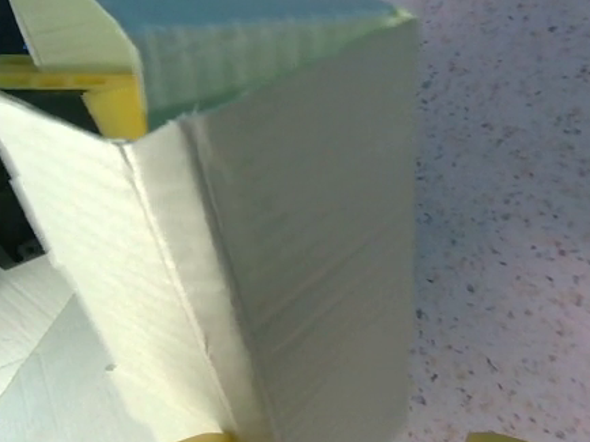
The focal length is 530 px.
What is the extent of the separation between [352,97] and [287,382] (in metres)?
0.05

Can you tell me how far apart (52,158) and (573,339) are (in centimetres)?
19.3

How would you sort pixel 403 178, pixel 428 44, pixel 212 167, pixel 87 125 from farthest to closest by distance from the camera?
pixel 428 44, pixel 87 125, pixel 403 178, pixel 212 167

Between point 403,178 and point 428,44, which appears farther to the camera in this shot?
point 428,44

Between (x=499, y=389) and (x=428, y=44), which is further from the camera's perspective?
(x=428, y=44)

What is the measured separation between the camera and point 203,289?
0.233ft

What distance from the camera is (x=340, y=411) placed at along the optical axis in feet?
0.33

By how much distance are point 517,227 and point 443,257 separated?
35 millimetres

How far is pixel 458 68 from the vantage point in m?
0.27

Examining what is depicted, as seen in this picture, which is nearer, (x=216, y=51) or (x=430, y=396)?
(x=216, y=51)

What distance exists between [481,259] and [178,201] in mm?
192

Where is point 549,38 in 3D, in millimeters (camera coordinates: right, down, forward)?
(116, -83, 239)

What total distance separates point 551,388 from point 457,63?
6.36 inches

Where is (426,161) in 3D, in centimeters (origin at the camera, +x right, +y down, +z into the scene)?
(6.5, -2.9, 26.1)

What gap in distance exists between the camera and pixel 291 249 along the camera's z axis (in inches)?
3.00

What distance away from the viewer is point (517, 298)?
214mm

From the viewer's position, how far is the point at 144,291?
0.264ft

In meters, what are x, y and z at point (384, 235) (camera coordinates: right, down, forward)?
(0.015, 0.003, 0.091)

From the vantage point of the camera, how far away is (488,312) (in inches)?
8.65

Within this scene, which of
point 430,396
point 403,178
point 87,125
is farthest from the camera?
point 430,396

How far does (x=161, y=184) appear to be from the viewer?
2.48 inches

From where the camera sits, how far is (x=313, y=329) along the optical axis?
8.7 centimetres

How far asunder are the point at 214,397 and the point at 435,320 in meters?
0.17
